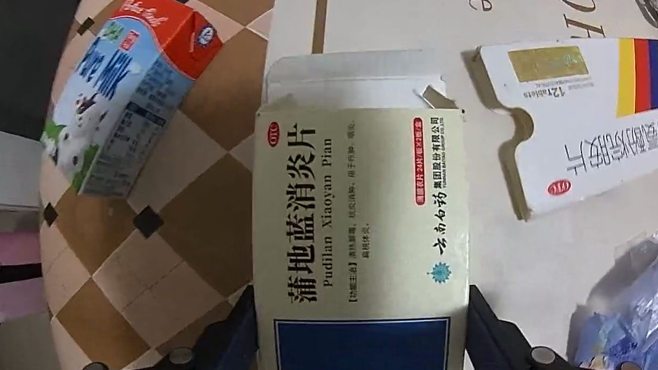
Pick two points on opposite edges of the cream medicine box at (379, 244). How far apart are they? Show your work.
Real span ≈ 6.9 cm
Edge pixels: (252, 247), (468, 242)
Span in pixels = √((468 − 252)² + (247 − 242)²) = 216 px
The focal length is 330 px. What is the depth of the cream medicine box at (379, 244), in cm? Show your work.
Depth = focal length × real span ÷ span in pixels = 330 × 6.9 ÷ 216 = 10.5 cm
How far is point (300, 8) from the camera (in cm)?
12.9
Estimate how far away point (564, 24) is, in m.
0.127
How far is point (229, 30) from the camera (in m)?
0.129
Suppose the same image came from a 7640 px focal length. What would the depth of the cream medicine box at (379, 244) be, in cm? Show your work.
Depth = focal length × real span ÷ span in pixels = 7640 × 6.9 ÷ 216 = 244.1 cm
